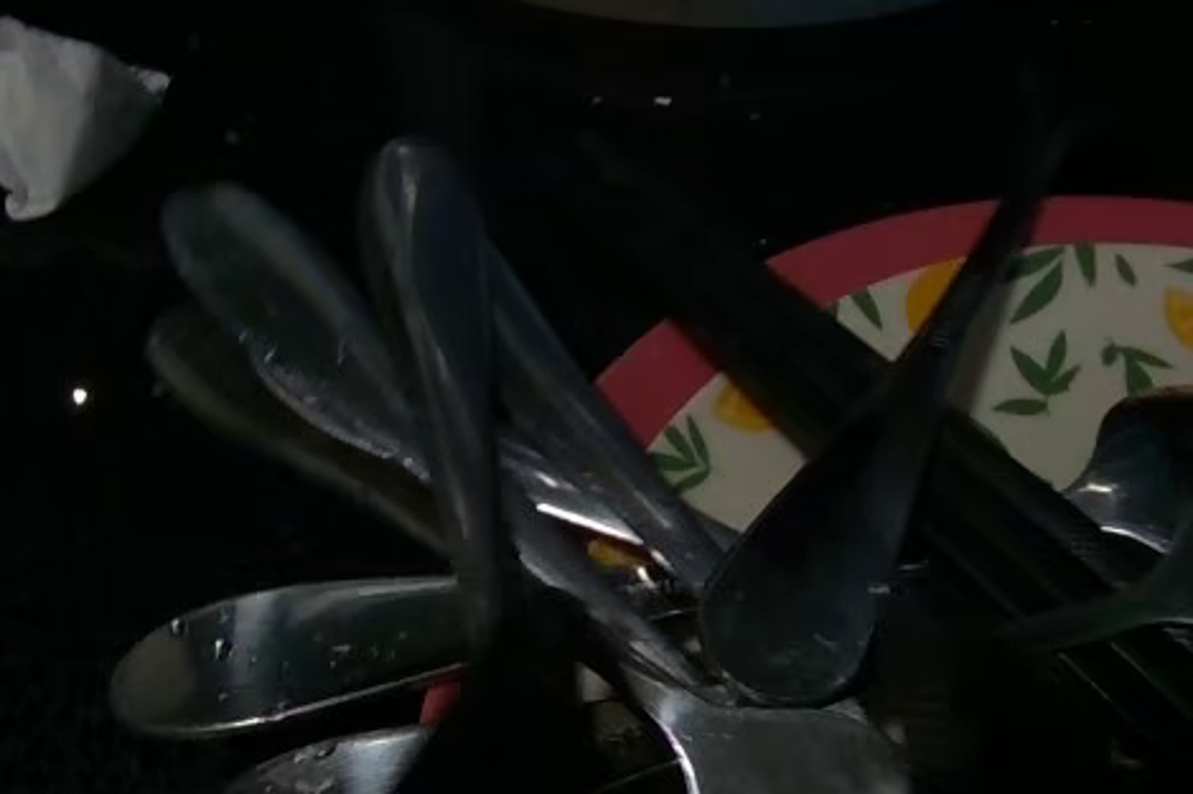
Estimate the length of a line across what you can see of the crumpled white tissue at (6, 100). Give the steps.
Actual size ≈ 3.6 cm
Edge pixels: (1, 186), (11, 18)
Apparent size = √((11 - 1)² + (186 - 18)²) = 168 px
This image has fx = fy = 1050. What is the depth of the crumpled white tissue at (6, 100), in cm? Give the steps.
Distance from the camera = focal length × actual size / apparent size = 1050 × 3.6 / 168 = 22.5 cm
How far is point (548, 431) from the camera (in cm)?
13.6
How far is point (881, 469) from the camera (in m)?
0.120
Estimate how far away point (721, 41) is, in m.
0.265
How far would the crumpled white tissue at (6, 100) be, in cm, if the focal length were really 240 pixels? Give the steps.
Distance from the camera = focal length × actual size / apparent size = 240 × 3.6 / 168 = 5.1 cm
